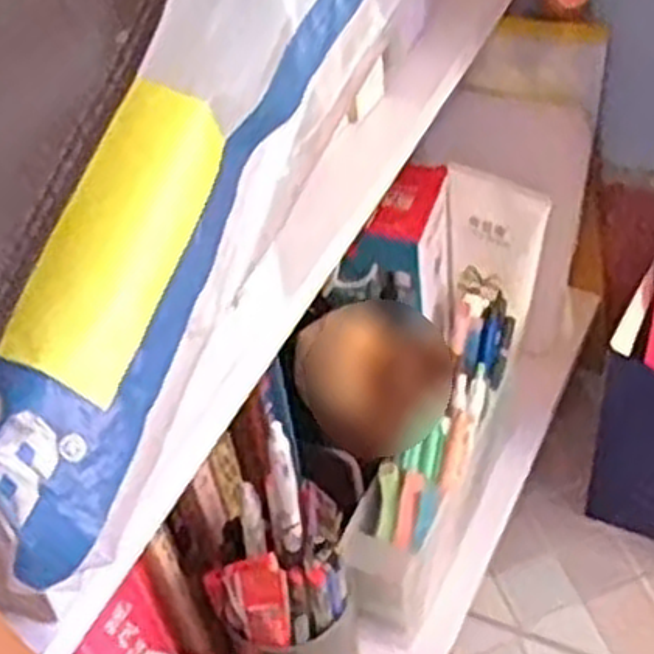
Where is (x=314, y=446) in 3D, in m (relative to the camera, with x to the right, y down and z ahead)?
(-0.008, 0.075, 0.677)

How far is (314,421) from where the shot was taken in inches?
26.65

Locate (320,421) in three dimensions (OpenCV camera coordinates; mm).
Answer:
(-4, 61, 694)

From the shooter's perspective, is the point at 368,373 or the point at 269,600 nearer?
the point at 269,600

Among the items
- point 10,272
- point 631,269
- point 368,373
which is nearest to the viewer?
point 10,272

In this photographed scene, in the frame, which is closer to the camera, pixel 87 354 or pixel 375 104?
pixel 87 354

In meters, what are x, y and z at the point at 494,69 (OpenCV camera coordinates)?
(0.120, -0.181, 0.783)

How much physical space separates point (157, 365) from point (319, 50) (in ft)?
0.374

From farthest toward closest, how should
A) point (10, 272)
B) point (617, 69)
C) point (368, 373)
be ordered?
point (617, 69), point (368, 373), point (10, 272)

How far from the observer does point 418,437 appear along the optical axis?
0.705 meters

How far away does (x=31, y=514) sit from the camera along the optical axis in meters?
0.256

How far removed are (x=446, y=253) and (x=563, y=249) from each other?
5.65 inches

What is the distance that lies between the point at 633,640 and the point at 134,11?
65.9 centimetres

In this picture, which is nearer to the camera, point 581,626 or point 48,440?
point 48,440

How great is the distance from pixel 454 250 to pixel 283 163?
0.443 m

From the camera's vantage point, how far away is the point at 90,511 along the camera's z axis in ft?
0.862

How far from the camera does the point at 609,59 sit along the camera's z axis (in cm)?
74.8

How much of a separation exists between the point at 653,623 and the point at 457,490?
23.0 cm

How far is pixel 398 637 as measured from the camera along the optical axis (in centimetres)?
69.6

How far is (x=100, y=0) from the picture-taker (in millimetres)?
274

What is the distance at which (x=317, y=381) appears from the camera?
690mm

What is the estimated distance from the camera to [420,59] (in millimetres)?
581

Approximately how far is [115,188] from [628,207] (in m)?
0.632
